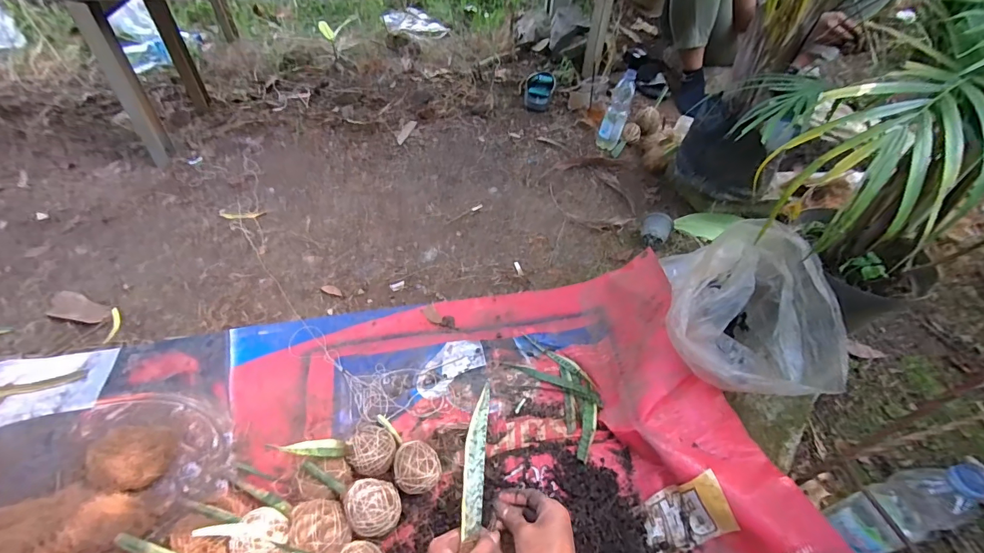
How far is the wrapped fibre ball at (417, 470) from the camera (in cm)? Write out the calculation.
Opposite edges: (416, 440), (416, 494)
Actual size: about 8.1 cm
Size in pixels = 494 - 440 = 54 px
Focal length: about 420 px
Depth = focal length * actual size / size in pixels = 420 * 8.1 / 54 = 63.0 cm
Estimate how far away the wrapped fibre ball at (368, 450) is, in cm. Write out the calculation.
Opposite edges: (372, 424), (372, 477)
Actual size: about 8.0 cm
Size in pixels = 477 - 424 = 53 px
Depth = focal length * actual size / size in pixels = 420 * 8.0 / 53 = 63.4 cm
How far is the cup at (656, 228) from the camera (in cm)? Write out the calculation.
Opposite edges: (640, 228), (673, 228)
Actual size: about 8.1 cm
Size in pixels = 673 - 640 = 33 px
Depth = focal length * actual size / size in pixels = 420 * 8.1 / 33 = 103.1 cm
